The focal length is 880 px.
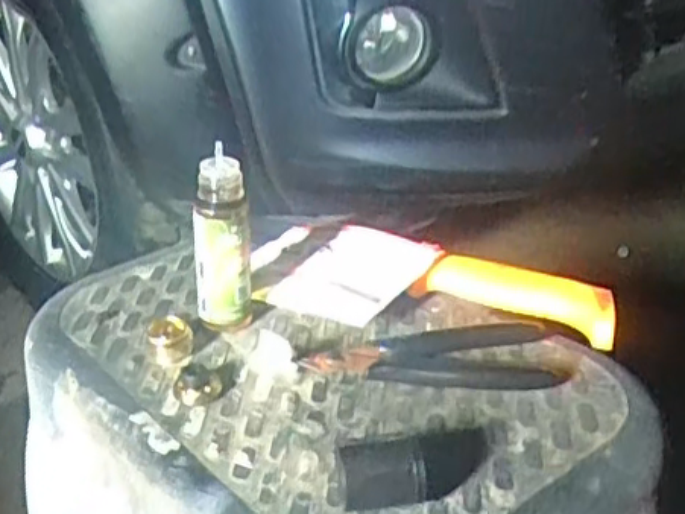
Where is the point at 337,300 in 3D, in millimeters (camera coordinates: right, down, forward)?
(-3, 24, 483)

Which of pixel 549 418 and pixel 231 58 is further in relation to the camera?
pixel 231 58

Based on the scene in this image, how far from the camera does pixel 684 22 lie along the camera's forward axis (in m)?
1.01

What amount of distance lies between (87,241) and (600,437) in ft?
3.43

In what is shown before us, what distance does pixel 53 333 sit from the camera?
48.4cm

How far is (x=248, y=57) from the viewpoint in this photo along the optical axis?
3.010 feet

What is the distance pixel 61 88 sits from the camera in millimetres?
1211

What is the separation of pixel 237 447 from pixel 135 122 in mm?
652

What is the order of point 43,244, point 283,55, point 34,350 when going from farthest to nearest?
point 43,244 > point 283,55 > point 34,350

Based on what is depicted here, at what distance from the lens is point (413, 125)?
37.41 inches

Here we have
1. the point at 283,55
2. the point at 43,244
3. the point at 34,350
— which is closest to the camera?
the point at 34,350

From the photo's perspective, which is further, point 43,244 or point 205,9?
point 43,244

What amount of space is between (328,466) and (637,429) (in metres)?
0.14

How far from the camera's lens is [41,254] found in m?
1.45

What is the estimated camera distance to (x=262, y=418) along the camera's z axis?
1.390ft

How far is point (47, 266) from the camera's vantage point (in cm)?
142.1

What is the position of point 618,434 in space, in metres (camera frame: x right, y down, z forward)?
(0.127, 0.081, 0.408)

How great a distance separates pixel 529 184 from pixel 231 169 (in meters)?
0.69

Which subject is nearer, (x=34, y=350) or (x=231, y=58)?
(x=34, y=350)

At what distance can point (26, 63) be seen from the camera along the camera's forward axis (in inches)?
48.60

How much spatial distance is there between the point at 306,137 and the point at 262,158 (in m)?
0.07

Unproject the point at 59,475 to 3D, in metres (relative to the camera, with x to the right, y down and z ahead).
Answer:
(-0.162, 0.125, 0.498)

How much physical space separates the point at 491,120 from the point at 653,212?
2.138 feet
